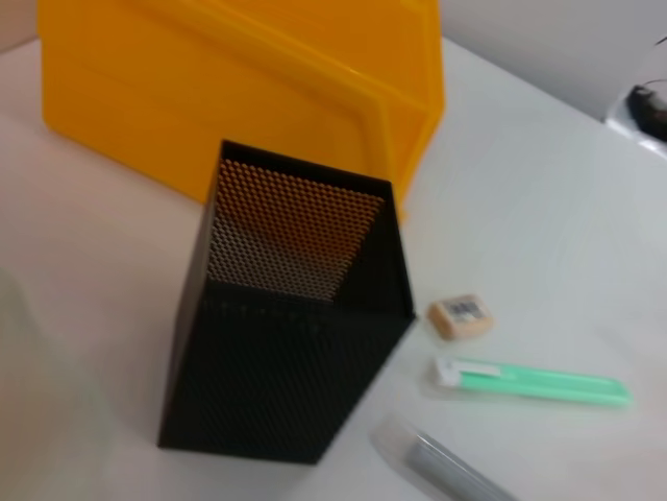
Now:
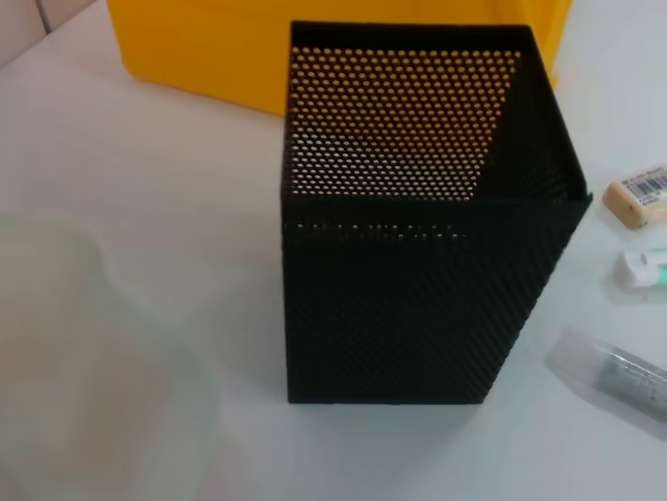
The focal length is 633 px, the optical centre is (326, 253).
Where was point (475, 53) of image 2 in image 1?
[351, 192]
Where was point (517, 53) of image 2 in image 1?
[379, 198]
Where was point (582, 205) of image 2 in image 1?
[408, 319]
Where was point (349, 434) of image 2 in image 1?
[201, 482]
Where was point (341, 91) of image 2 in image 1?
[246, 198]
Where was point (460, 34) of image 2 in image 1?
[343, 178]
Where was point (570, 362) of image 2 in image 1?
[387, 440]
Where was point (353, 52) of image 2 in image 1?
[262, 173]
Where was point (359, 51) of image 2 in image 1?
[266, 173]
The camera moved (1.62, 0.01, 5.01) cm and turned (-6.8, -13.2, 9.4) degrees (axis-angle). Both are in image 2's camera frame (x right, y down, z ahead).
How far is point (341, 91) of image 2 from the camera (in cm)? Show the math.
Same point in image 1: (246, 198)
Lens distortion: small
Without the rotation = (246, 198) rotated by (6.8, 13.2, -9.4) degrees = (378, 124)
Disparity in x = 378 - 341 = 37 px
Pixels from centre = 378 - 326 = 52 px
Depth = (focal length × move right - pixels from centre × move ahead) / disparity = (633 × 1.62 - 52 × 5.01) / 37 = (1025.46 - 260.52) / 37 = 764.94 / 37 = 20.7 cm
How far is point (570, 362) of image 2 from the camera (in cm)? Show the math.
Same point in image 1: (387, 440)
Lens distortion: small
Without the rotation = (387, 440) rotated by (6.8, 13.2, -9.4) degrees = (561, 344)
Disparity in y = 344 - 362 = -18 px
Pixels from centre = 344 - 253 = 91 px
Depth = (focal length × move down - pixels from centre × move ahead) / disparity = (633 × 0.01 - 91 × 5.01) / (-18) = (6.33 - 455.91) / (-18) = -449.58 / (-18) = 25.0 cm
